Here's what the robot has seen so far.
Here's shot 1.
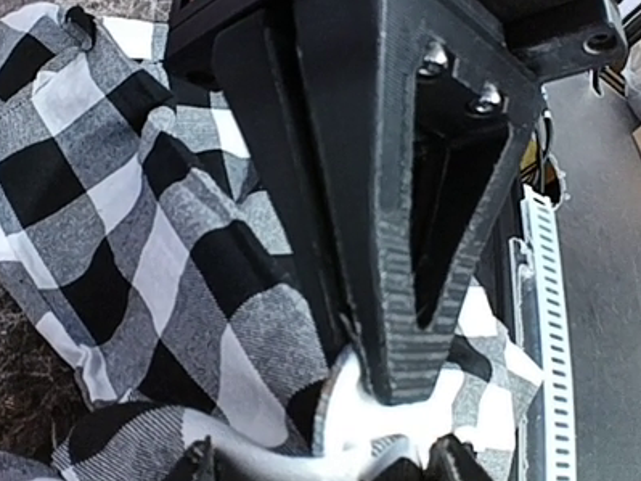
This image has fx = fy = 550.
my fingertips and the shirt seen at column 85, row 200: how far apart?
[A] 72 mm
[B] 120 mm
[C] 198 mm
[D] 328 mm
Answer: C
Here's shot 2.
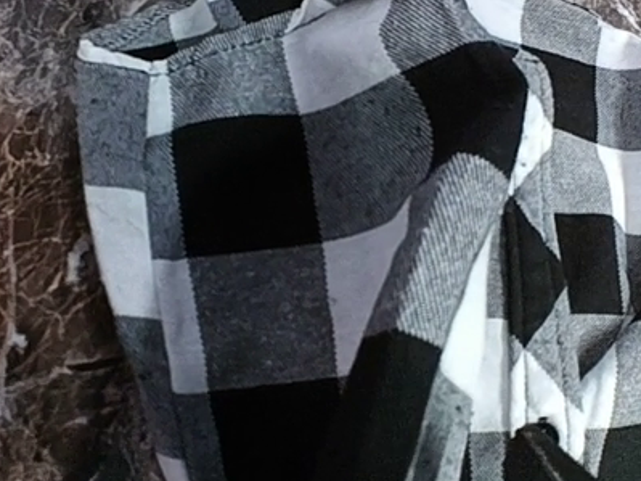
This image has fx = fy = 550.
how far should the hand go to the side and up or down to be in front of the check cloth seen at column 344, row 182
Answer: 6 mm right; 20 mm up
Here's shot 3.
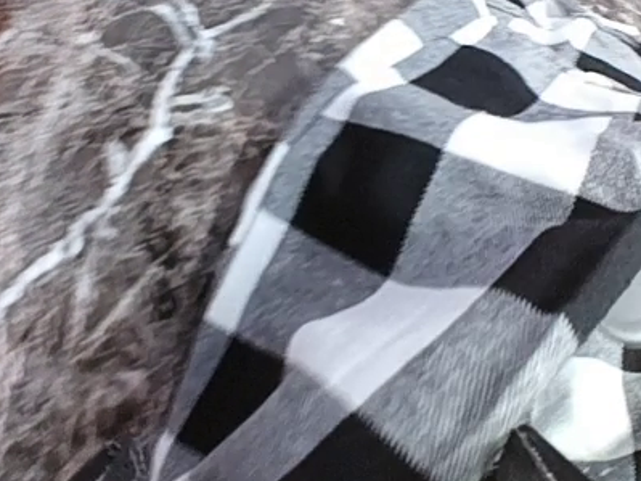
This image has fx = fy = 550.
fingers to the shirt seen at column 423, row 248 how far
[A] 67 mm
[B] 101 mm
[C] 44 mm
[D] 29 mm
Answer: A
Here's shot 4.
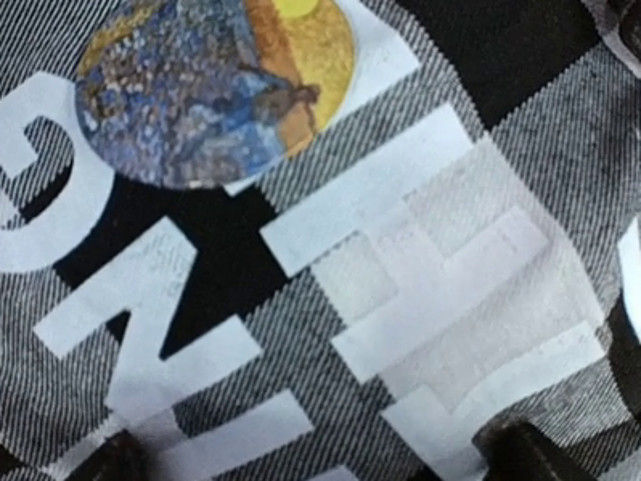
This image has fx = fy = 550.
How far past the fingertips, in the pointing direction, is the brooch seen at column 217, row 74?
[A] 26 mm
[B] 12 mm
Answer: A
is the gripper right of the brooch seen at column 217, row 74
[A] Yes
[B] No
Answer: A
